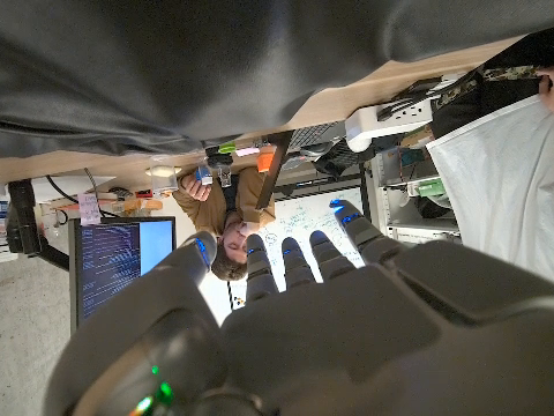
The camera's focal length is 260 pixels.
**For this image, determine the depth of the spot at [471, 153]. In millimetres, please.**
1195 millimetres

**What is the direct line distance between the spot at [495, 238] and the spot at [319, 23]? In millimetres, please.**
1412 millimetres

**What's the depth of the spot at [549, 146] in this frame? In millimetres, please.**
973 millimetres

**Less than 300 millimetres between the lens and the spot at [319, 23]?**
yep

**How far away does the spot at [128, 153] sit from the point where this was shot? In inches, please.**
12.8 inches

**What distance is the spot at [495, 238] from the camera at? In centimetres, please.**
121.4 centimetres

